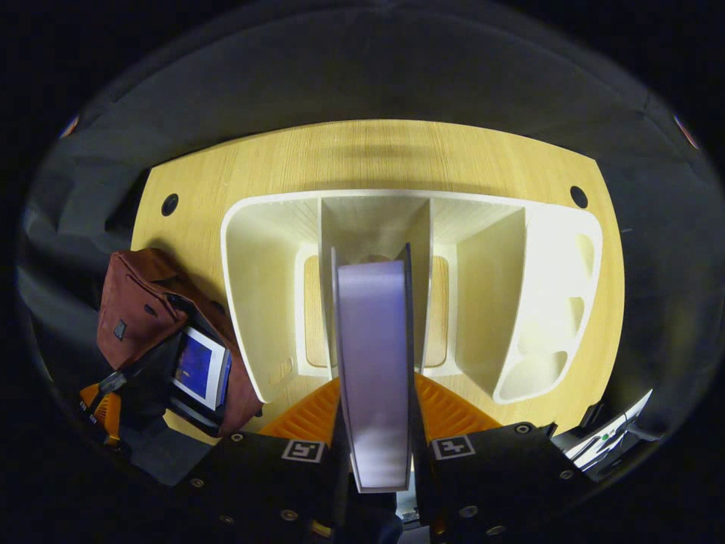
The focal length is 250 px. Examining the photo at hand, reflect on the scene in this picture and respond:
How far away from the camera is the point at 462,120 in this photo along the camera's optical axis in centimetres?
31.4

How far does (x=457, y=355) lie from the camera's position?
0.308m

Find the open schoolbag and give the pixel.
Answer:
[135, 317]

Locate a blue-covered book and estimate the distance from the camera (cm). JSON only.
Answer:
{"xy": [199, 366], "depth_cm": 30.7}

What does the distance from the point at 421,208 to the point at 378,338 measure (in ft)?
0.384

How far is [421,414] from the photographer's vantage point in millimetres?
89

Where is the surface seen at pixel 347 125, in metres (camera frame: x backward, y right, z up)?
(-0.358, -0.029, 0.296)

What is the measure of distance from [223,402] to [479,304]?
44.0 centimetres

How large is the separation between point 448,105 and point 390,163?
0.146 m

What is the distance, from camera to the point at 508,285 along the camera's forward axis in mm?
183

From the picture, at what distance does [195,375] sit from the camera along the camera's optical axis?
1.005 ft

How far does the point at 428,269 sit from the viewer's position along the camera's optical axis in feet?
0.568

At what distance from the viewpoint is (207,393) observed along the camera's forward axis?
12.00 inches

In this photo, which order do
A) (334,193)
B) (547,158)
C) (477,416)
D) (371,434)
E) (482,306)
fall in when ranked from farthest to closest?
1. (547,158)
2. (482,306)
3. (334,193)
4. (371,434)
5. (477,416)

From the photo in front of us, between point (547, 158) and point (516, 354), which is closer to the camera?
point (516, 354)

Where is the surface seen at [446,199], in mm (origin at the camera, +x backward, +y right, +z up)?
(-158, 59, 58)

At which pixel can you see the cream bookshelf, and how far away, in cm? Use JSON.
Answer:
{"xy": [263, 302], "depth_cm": 25.5}

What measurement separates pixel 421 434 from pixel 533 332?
0.161m

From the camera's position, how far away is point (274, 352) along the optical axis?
10.72 inches
